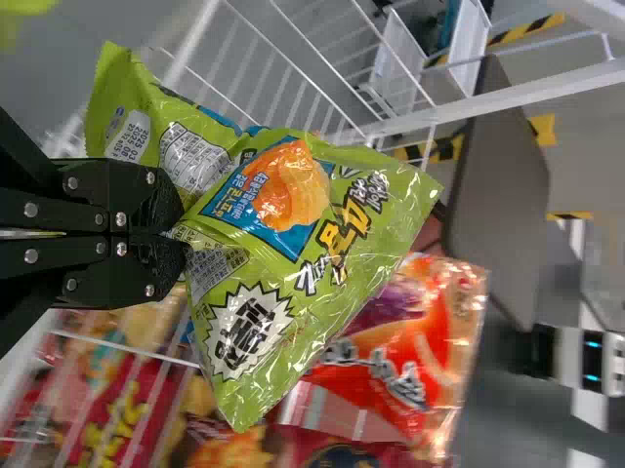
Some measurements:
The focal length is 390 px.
<question>How much further away from here is point (434, 299) than the green gkobukchip bag seen at (283, 196)?</question>
<answer>Something like 17.3 cm.</answer>
<question>point (301, 448) vs point (346, 265), which is further away</question>
<answer>Point (301, 448), by depth.</answer>
<question>how far is point (301, 448) from the green gkobukchip bag seen at (283, 196) in real life</question>
<answer>It comes to 23.4 cm.</answer>
<question>Of point (232, 17) and point (181, 135), which one is farther from the camera?</question>
<answer>Point (232, 17) is further.</answer>
